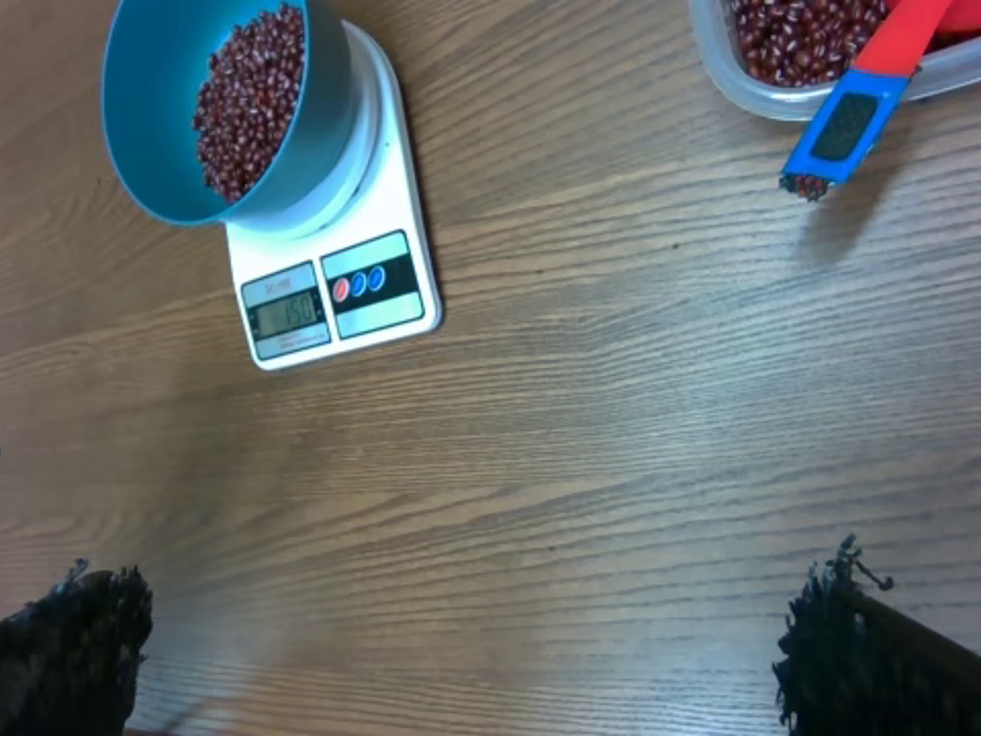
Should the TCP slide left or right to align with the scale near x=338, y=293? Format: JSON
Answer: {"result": "left"}
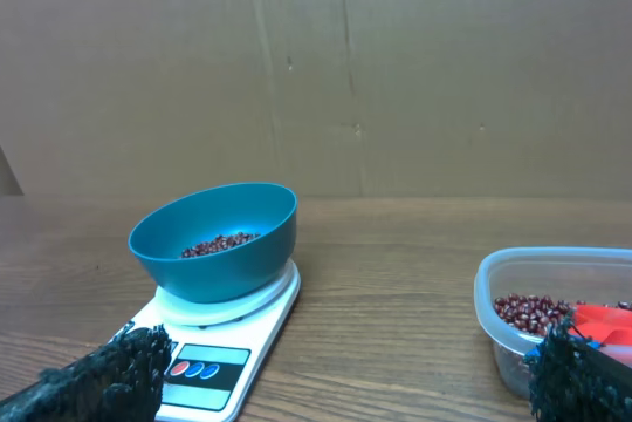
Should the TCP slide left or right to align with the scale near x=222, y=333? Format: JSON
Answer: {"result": "left"}
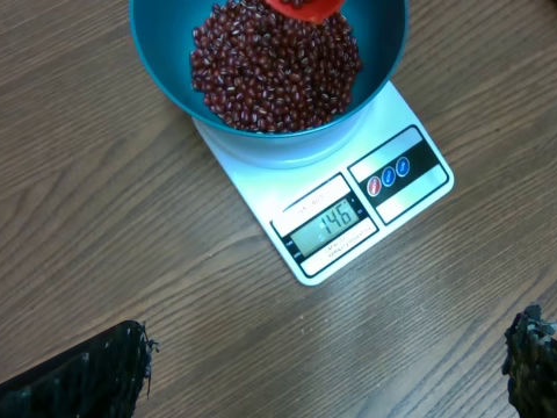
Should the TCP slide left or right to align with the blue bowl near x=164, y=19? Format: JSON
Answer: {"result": "left"}
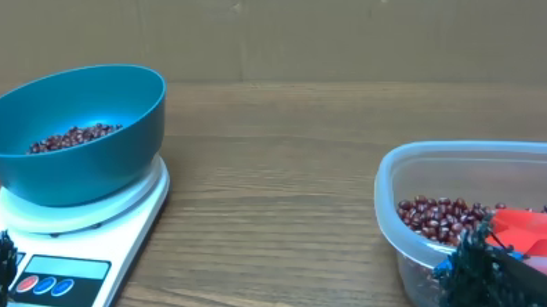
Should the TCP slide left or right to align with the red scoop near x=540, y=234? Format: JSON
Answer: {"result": "right"}
